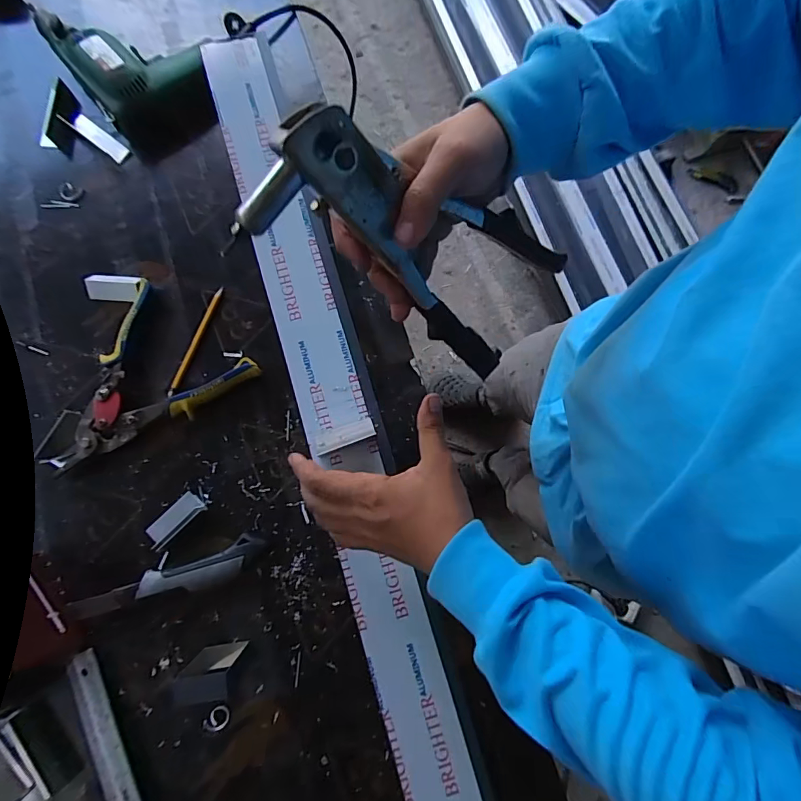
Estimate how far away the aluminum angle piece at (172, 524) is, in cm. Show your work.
Edge pixels: (151, 544), (205, 495)
Physical span across the line of sight ≈ 7.7 cm
Span in the image = sqrt((205 - 151)^2 + (544 - 495)^2) = 73 px
Focal length ≈ 450 px
Distance = focal length * physical span / span in the image = 450 * 7.7 / 73 = 47.5 cm
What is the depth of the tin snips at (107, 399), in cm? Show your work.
Edge pixels: (35, 458), (260, 369)
Physical span across the line of sight ≈ 27.0 cm
Span in the image = sqrt((260 - 35)^2 + (458 - 369)^2) = 242 px
Distance = focal length * physical span / span in the image = 450 * 27.0 / 242 = 50.2 cm
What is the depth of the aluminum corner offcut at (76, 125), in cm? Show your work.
Edge pixels: (51, 87), (125, 162)
Physical span across the line of sight ≈ 13.1 cm
Span in the image = sqrt((125 - 51)^2 + (162 - 87)^2) = 105 px
Distance = focal length * physical span / span in the image = 450 * 13.1 / 105 = 56.1 cm
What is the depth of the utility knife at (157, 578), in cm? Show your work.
Edge pixels: (74, 618), (268, 546)
Physical span across the line of sight ≈ 21.2 cm
Span in the image = sqrt((268 - 74)^2 + (618 - 546)^2) = 207 px
Distance = focal length * physical span / span in the image = 450 * 21.2 / 207 = 46.1 cm
